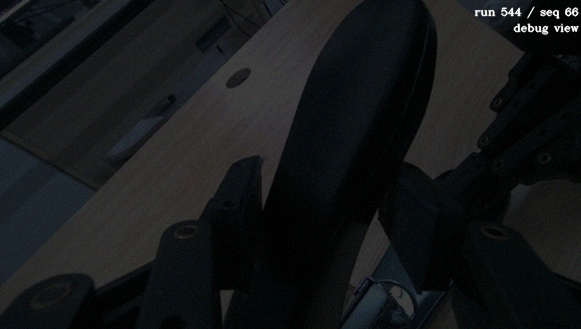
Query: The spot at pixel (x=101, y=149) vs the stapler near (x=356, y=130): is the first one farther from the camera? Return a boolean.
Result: true
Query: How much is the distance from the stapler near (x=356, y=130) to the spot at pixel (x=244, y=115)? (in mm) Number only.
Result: 355
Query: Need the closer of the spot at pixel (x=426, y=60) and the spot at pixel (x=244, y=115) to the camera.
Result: spot at pixel (x=426, y=60)
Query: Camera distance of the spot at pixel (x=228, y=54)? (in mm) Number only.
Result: 2196
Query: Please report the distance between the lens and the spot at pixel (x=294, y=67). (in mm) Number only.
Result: 431
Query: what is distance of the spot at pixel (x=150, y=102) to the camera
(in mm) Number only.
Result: 1418
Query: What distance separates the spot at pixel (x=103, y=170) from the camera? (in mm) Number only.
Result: 1594
